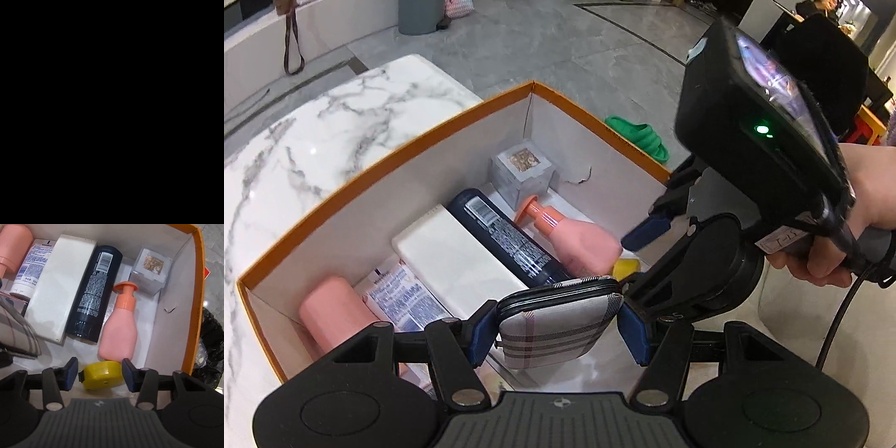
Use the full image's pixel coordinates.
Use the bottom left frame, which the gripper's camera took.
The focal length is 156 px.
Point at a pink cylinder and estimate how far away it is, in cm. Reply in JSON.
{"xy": [9, 247], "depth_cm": 18.4}
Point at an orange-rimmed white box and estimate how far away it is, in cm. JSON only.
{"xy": [200, 253], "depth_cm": 13.5}
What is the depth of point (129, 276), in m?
0.220
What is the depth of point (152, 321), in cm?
23.7
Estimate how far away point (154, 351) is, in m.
0.212
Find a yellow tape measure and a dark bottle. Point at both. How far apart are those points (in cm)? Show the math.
Yellow tape measure: at (101, 375), depth ≈ 19.0 cm
Dark bottle: at (94, 293), depth ≈ 20.9 cm
Difference in the image plane ≈ 10.7 cm
Depth difference = 20.9 - 19.0 = 1.9 cm
Straight-line distance = √(difference in the image plane² + depth difference²) = √(10.7² + 1.9²) = 10.9 cm
